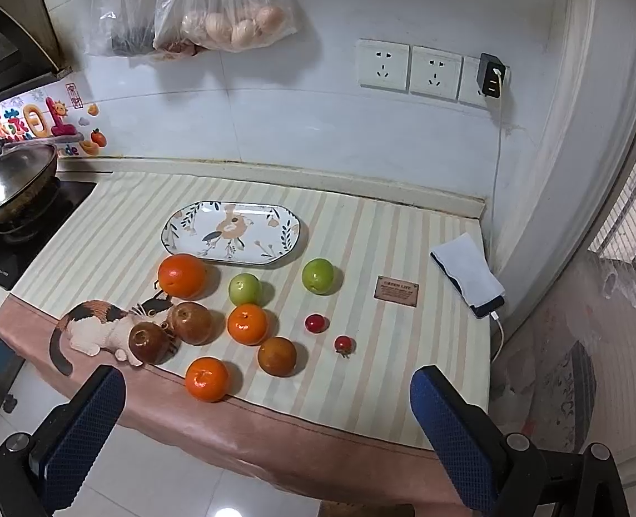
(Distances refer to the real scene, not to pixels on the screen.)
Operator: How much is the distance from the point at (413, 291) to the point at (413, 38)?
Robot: 42.8 centimeters or so.
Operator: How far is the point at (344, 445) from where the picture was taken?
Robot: 40.9 centimeters, roughly.
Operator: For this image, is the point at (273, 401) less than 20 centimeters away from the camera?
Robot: No
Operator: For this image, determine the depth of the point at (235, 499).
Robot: Looks like 93.8 centimeters.
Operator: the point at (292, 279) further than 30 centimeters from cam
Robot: Yes
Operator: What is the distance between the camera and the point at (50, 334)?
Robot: I'd estimate 49.8 centimeters.
